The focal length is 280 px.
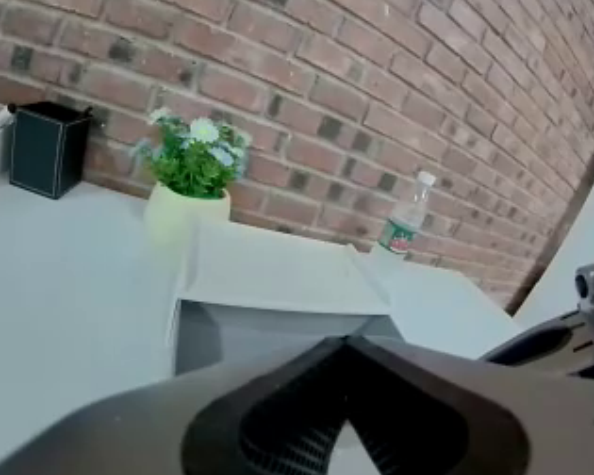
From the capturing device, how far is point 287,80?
443 millimetres

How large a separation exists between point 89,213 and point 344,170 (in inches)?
17.79

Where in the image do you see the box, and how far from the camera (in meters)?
[247,334], 0.306 meters

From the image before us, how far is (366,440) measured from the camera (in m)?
0.099

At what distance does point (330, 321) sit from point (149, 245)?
262 millimetres

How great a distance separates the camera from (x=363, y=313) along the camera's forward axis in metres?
0.315

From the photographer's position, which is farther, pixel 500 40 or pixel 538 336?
pixel 500 40

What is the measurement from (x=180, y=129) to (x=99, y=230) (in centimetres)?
18.1

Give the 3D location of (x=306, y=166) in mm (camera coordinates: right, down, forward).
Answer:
(17, -136, 536)

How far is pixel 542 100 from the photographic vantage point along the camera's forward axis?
585mm

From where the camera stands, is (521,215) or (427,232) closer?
(427,232)

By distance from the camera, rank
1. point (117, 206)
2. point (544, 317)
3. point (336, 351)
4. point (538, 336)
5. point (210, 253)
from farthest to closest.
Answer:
point (544, 317), point (117, 206), point (210, 253), point (538, 336), point (336, 351)

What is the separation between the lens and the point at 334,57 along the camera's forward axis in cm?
43.7

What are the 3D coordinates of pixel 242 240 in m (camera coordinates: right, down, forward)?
(-0.066, 0.004, 0.346)

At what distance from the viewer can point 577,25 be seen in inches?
18.57

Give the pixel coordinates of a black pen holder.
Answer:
(51, 149)

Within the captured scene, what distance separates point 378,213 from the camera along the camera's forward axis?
63.6cm

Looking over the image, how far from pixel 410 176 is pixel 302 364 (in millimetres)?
601

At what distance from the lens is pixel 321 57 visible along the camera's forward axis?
0.433 metres
